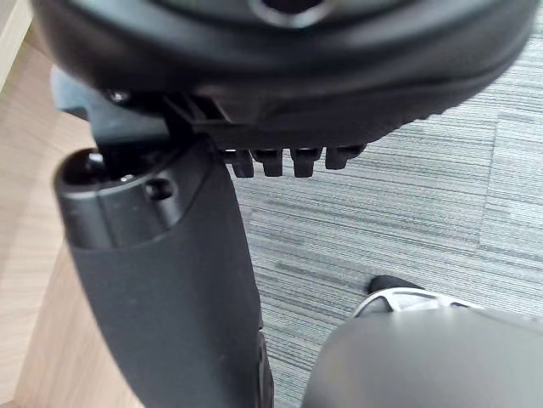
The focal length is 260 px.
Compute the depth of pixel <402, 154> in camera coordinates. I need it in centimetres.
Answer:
About 56.5 centimetres.
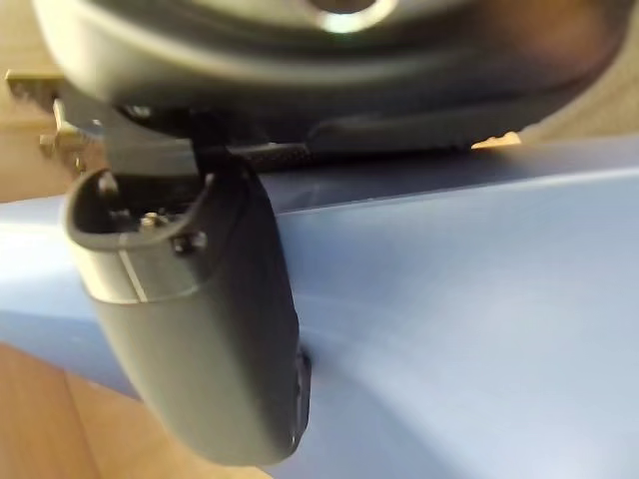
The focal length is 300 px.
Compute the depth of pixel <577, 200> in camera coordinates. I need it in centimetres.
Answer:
About 6.5 centimetres.
